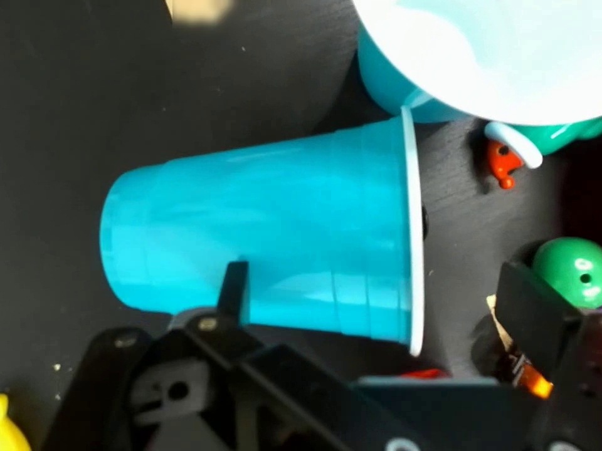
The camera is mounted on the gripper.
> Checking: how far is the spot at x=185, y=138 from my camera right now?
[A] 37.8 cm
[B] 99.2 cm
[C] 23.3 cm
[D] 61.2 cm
C
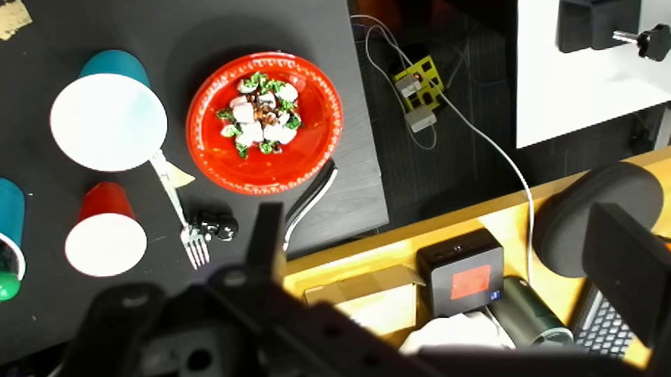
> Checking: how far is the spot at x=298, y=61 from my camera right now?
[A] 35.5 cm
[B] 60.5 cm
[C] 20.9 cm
B
